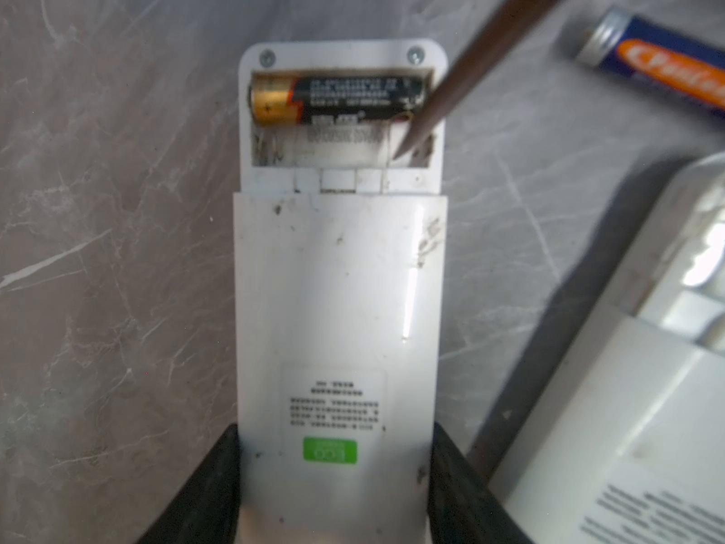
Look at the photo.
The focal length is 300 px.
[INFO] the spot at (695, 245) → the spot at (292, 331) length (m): 0.088
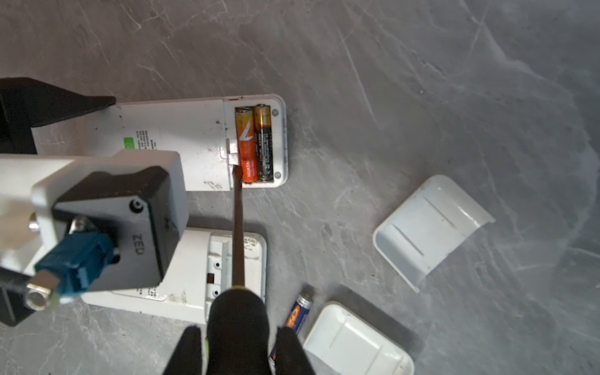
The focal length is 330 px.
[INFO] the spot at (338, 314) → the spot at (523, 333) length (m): 0.095
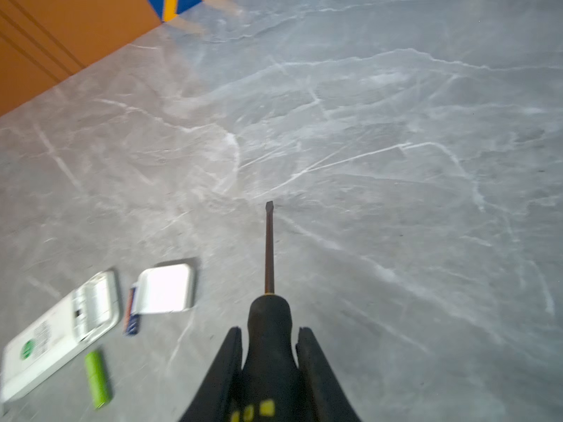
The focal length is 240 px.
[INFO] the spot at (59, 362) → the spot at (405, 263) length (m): 0.305
